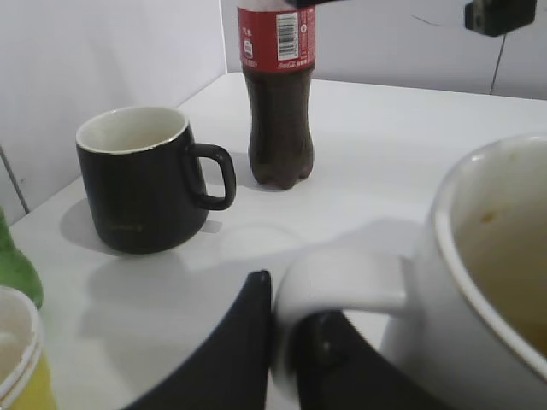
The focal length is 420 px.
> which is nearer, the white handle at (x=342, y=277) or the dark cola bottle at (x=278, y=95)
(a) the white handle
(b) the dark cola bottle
a
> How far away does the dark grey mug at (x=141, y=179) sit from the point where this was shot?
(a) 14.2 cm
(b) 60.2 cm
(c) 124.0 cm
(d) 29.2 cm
d
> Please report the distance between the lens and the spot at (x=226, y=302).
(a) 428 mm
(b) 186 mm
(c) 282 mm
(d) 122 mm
c
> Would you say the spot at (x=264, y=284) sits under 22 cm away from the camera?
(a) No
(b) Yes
b
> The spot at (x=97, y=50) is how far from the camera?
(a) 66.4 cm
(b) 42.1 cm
b
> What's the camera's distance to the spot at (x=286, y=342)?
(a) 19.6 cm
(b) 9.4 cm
b
